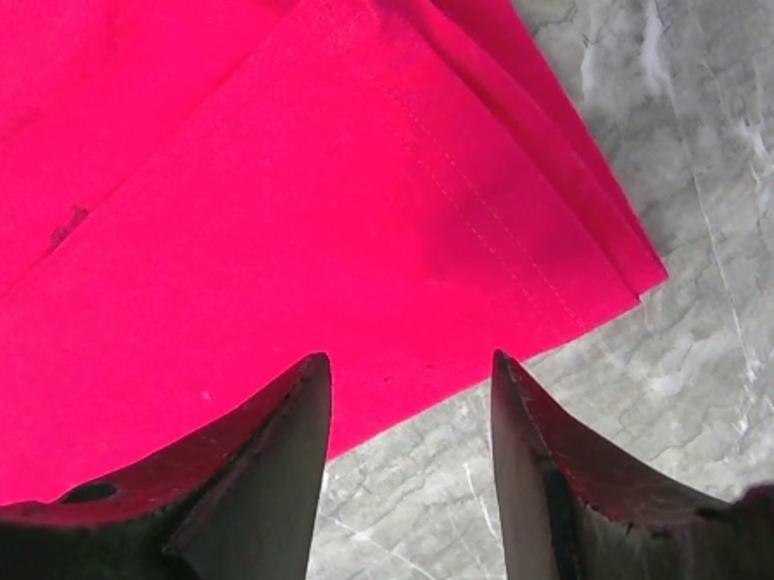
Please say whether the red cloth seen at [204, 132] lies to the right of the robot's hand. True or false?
false
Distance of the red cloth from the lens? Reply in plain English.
Roughly 6.9 inches.
